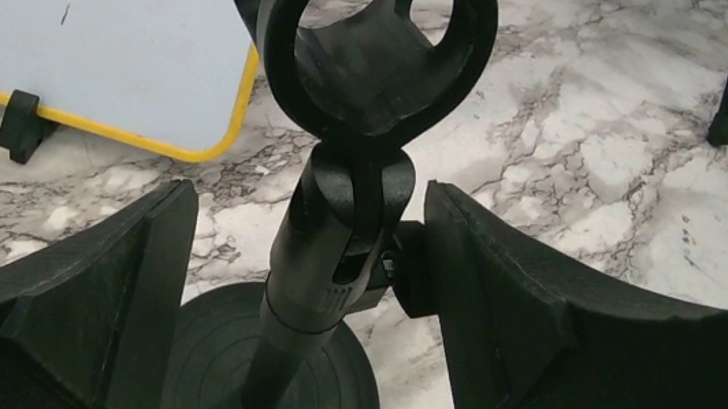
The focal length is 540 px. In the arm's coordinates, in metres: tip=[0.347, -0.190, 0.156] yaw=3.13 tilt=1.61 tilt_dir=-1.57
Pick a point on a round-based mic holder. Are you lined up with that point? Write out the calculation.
Round-based mic holder: at (268, 371)
Spot straight below the gripper: (308, 196)
Gap right in the image ≈ -0.002 m
Gap up in the image ≈ -0.027 m
Image right, in the arm's axes = (cos(yaw), sin(yaw)) = (cos(3.13), sin(3.13)) = (-1.000, 0.012)
Image up, in the arm's axes = (-sin(yaw), cos(yaw)) = (-0.012, -1.000)
Move = gap right × image right + gap up × image up = -0.002 × (-1.000, 0.012) + (-0.027) × (-0.012, -1.000) = (0.002, 0.027) m
Goal = tip + move = (0.347, -0.190) + (0.002, 0.027) = (0.349, -0.163) m
Distance to move = √(0.002² + 0.027²) = 0.027 m
Lined up (within 0.02 m)? 0.027 ≥ 0.02, so no
